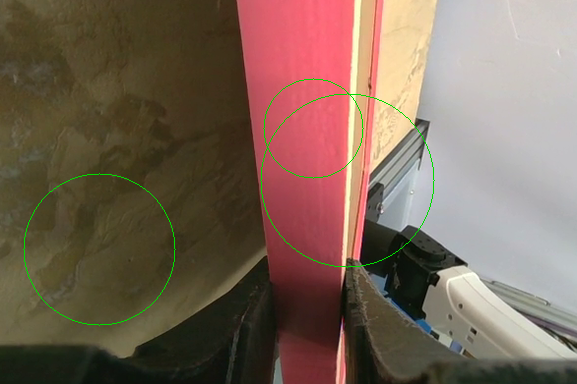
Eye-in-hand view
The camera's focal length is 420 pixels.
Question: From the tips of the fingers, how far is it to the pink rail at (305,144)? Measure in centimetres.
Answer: approximately 6.6 cm

